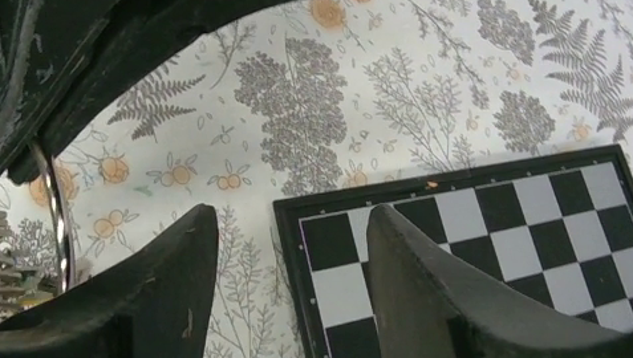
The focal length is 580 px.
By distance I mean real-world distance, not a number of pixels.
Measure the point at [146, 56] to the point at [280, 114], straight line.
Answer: 11.0 in or so.
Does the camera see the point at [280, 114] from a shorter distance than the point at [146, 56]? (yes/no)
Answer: no
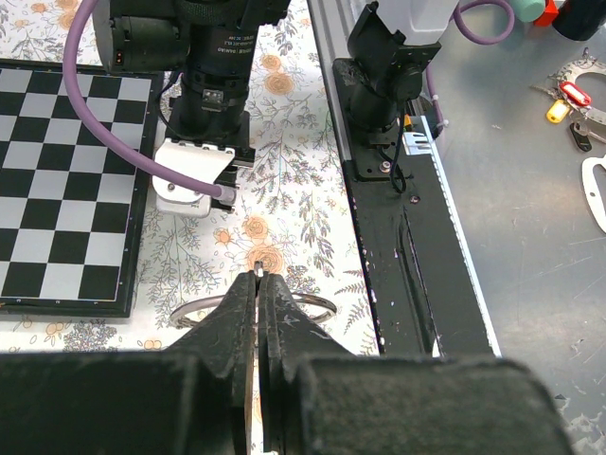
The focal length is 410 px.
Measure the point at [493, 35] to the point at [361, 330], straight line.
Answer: 21.3 in or so.
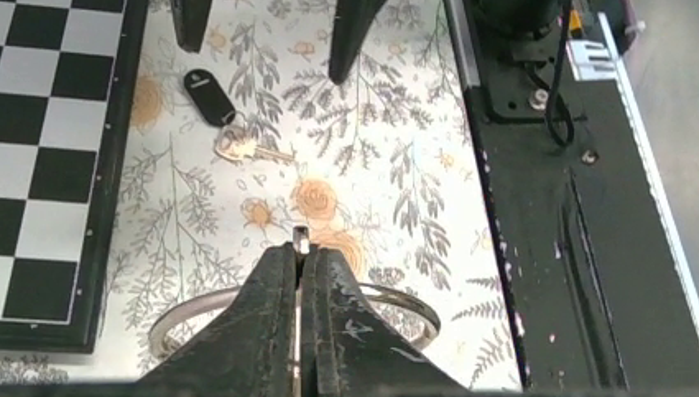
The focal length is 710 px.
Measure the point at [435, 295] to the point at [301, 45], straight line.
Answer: 8.0 in or so.
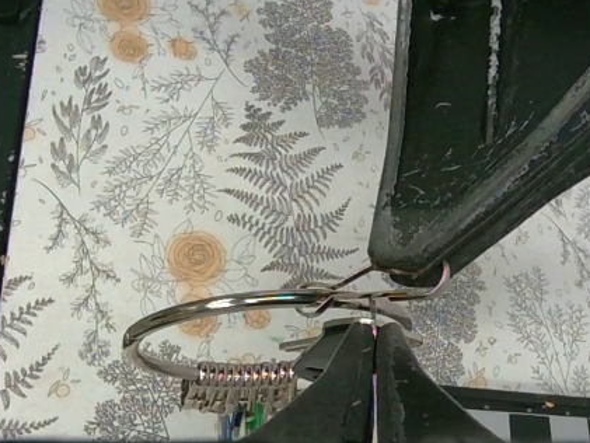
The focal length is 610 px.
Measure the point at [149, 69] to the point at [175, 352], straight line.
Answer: 8.5 in or so.
